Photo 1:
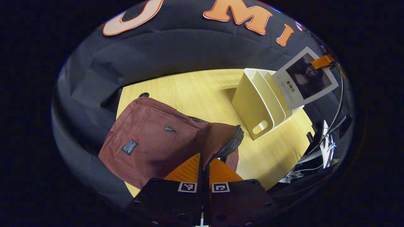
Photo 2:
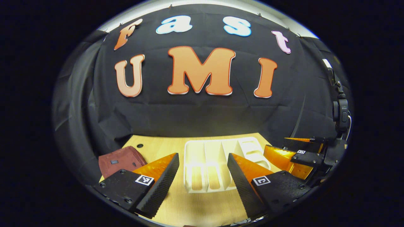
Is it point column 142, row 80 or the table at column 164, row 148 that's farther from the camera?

the table at column 164, row 148

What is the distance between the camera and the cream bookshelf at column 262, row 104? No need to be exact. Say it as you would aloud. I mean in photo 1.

two hundred seventy-four millimetres

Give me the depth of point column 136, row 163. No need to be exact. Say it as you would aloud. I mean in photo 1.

two hundred millimetres

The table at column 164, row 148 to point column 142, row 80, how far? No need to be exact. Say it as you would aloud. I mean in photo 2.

four hundred ninety-nine millimetres

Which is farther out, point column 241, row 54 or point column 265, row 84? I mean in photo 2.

point column 265, row 84

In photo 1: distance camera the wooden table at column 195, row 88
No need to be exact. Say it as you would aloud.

four hundred ninety-eight millimetres

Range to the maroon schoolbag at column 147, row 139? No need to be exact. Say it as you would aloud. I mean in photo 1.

two hundred forty-nine millimetres

